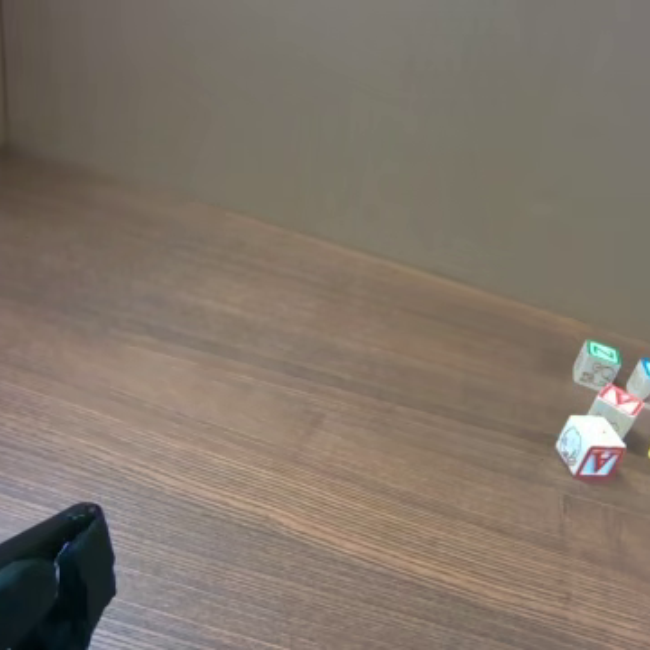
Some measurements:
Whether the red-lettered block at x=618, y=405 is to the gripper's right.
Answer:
yes
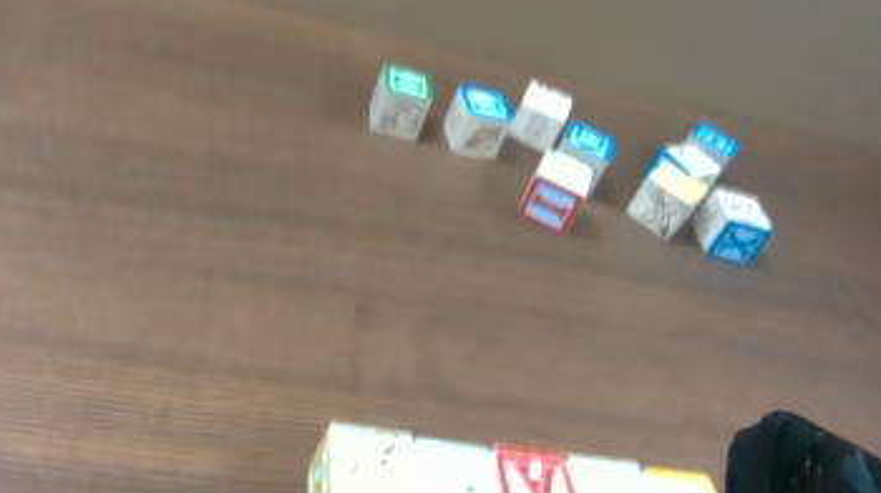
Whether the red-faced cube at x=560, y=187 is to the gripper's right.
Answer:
yes
